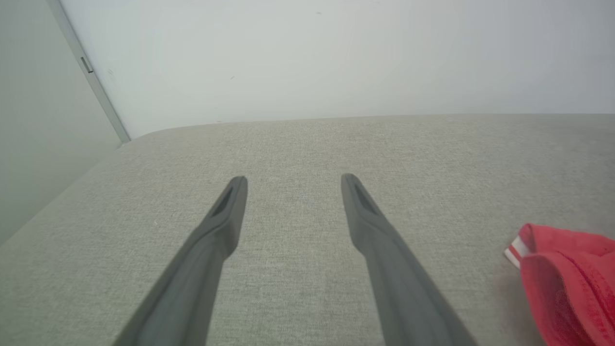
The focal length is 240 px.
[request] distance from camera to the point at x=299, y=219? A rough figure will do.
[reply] 22 centimeters
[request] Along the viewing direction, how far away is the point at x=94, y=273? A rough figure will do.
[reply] 20 centimeters
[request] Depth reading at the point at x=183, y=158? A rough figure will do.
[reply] 33 centimeters
